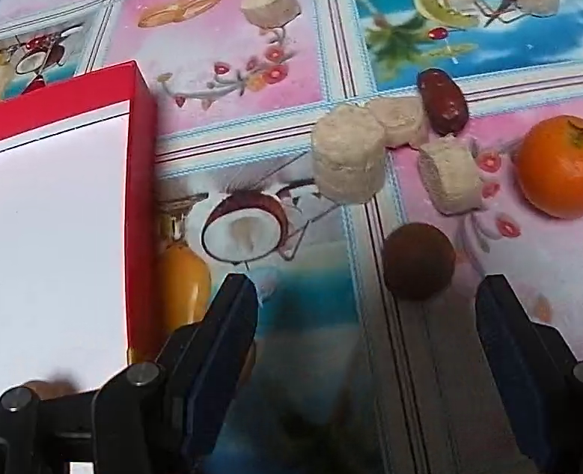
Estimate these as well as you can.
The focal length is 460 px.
Operator: Is the brown fruit @ (418, 260) more than 2 inches from where the picture was taken? Yes or no?
Robot: yes
Operator: Is the spot at (388, 179) more distant from the camera than 9 inches? Yes or no?
Robot: no
Operator: Give me the range from the camera to the spot at (304, 447). Answer in inches.
Robot: 5.3 inches
Operator: Is the spot at (426, 147) or is the spot at (5, 195) the farther one from the camera?
Robot: the spot at (5, 195)
Operator: Q: distance between the spot at (5, 195) and the brown fruit @ (418, 260) (inches)?
Robot: 7.6 inches
Operator: Say the depth of the spot at (350, 144). Answer in inches.
Robot: 5.7 inches
Operator: Tell me how far it is between the spot at (128, 75) and the spot at (304, 447). Answer in inches.
Robot: 6.4 inches
